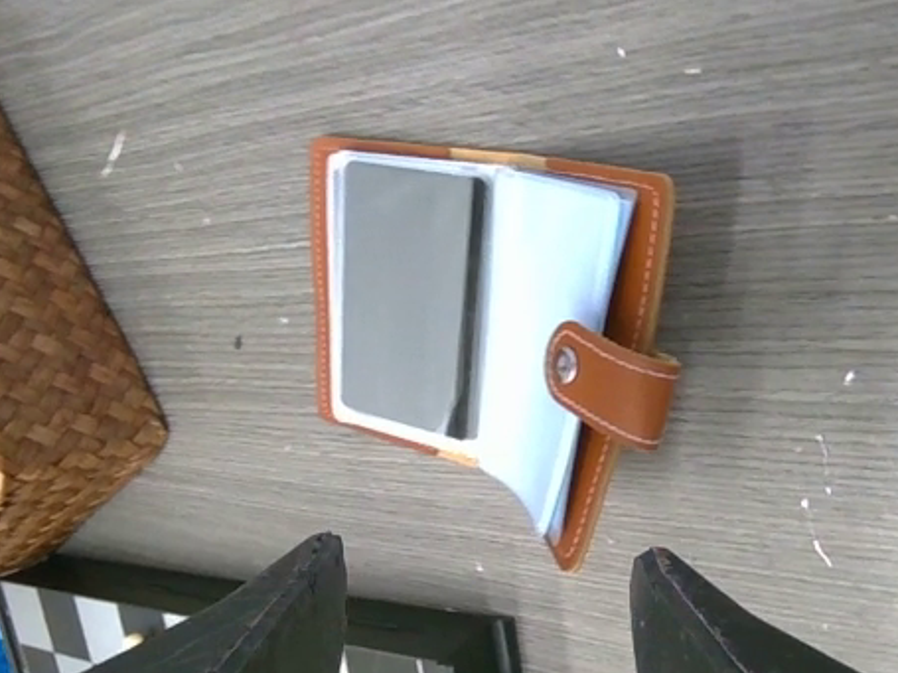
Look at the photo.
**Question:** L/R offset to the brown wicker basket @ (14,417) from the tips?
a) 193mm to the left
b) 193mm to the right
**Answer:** a

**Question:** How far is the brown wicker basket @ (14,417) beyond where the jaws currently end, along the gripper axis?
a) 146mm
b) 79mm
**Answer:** a

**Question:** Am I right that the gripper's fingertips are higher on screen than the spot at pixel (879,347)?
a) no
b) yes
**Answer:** a

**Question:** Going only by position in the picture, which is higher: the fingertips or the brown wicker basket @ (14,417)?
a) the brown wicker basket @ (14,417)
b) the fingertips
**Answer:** a

